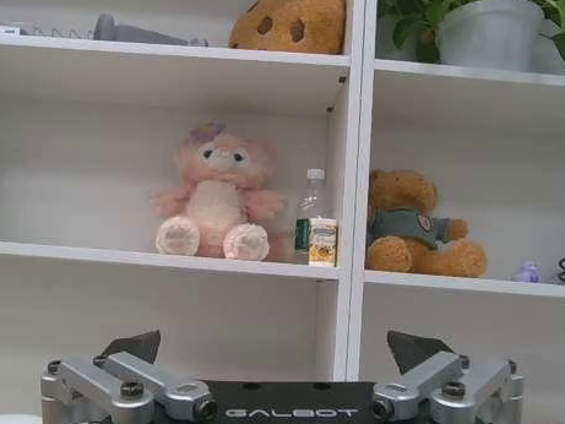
farther-by the spot at (x=445, y=118) vs the spot at (x=261, y=66) (inches): 7
the spot at (x=52, y=293) z-depth (inches): 37
the spot at (x=510, y=223) depth (from camera) (inches): 40
depth to the spot at (x=438, y=21) (inches): 33
distance from the spot at (x=50, y=147) to the spot at (x=261, y=66) (inches): 19
distance the spot at (x=438, y=21) to the spot at (x=52, y=293) (inches): 35
